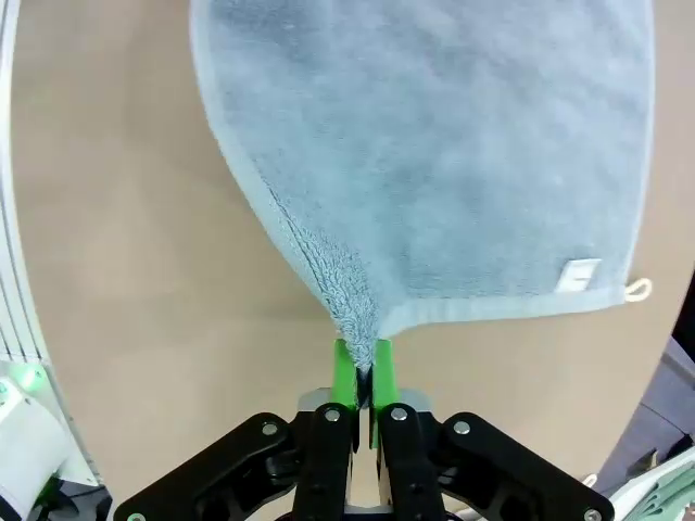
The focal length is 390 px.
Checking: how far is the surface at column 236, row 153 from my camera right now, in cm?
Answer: 20.5 cm
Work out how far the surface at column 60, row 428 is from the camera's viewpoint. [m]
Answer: 0.407 m
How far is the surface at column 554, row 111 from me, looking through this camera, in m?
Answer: 0.223 m
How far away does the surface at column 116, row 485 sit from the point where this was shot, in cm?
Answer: 29.8 cm
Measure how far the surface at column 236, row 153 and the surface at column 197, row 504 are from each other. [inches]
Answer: 7.0 in
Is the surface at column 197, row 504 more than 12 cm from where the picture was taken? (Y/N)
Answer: N
